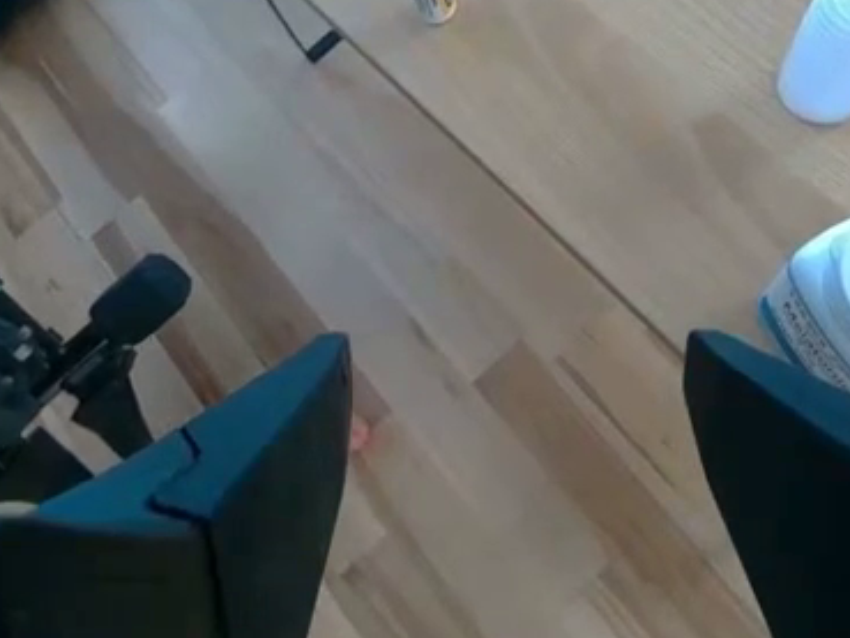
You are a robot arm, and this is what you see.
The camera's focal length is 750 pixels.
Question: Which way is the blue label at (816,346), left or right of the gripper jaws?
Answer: Right

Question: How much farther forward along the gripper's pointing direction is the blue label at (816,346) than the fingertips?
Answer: 9.9 cm

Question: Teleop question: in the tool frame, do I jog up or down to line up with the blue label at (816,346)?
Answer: Down

